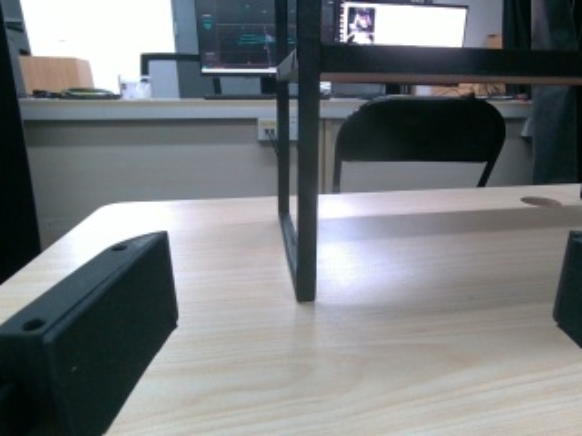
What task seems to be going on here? The open gripper seems to be positioned over a mostly empty table facing a metal frame, but the exact task isn't clear.
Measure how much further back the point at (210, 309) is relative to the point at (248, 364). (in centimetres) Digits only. 5.8
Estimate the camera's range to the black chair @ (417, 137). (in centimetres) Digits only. 94.3
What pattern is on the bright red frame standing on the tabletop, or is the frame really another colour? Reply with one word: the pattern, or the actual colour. Black
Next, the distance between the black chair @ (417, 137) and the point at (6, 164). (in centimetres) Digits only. 108.0
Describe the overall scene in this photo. Two dark gripper fingers reach in from the left and right over a pale wood-grain tabletop, where a black metal frame stands. Behind it are a dark folding chair and a long workbench holding lit monitors, a brown box and some cables. Bright light comes in at the upper left.
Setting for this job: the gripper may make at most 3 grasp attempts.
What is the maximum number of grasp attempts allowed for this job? 3 grasp attempts
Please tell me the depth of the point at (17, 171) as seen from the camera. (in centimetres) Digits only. 112.6
